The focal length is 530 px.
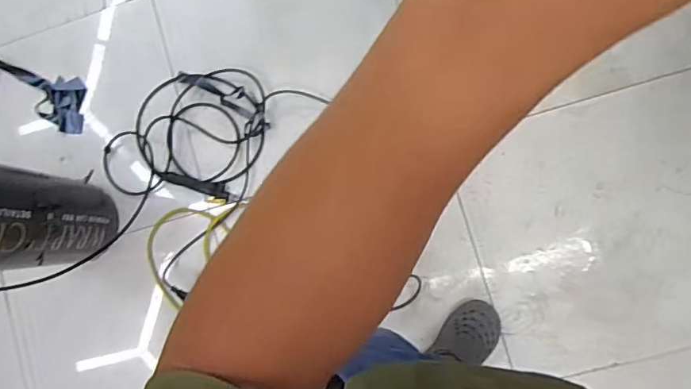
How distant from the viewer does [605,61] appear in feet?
4.464

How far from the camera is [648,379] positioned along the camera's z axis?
1342mm

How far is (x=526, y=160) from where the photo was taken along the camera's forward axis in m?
1.355

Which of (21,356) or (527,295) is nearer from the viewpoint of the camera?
(527,295)

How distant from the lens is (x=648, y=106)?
1.369m

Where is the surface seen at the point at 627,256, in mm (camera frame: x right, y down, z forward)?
(648, 148, 1352)

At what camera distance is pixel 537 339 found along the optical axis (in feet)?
4.420

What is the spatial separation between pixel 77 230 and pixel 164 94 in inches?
17.19

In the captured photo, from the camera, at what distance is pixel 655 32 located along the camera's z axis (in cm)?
136.4

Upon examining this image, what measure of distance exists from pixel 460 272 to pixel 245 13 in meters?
0.897

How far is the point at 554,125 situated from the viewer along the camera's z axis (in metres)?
1.362

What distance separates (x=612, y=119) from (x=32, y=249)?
1346 mm

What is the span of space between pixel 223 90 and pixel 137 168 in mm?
313

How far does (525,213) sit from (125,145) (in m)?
1.025

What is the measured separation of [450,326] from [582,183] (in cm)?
47.0

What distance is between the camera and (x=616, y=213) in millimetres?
1366

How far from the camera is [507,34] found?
0.161 metres

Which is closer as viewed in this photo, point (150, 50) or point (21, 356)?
point (150, 50)

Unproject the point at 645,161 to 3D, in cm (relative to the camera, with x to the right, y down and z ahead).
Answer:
(69.1, -7.6, 136.5)

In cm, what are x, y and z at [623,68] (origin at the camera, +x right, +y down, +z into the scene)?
(64.8, -29.8, 137.7)

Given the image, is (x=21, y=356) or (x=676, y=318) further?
(x=21, y=356)
